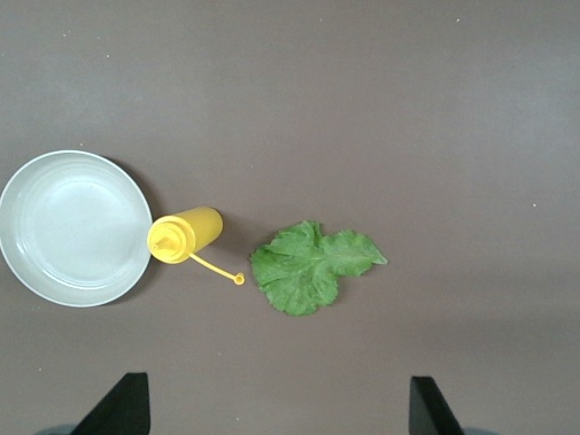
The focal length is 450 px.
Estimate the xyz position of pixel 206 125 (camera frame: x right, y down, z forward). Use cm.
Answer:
(-10.4, -11.5, 56.4)

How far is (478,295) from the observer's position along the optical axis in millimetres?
563

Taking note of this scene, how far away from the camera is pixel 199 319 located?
59.5cm

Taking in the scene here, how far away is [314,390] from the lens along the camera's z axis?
0.595 metres

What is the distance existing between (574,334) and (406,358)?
0.735 ft

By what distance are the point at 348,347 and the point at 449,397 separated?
0.505ft

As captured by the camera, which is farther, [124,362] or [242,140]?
[124,362]

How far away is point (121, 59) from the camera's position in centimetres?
56.2

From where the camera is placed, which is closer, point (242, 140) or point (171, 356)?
point (242, 140)

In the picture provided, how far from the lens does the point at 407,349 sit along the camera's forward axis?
1.897 feet

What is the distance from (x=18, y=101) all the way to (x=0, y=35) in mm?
82

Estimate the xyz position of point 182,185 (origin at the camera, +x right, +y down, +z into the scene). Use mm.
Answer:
(-137, -41, 575)

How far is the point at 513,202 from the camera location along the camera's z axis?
1.793ft

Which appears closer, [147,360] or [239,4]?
[239,4]

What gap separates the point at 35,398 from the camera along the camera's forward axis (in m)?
0.625

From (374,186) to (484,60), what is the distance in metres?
0.202

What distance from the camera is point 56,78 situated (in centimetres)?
57.1
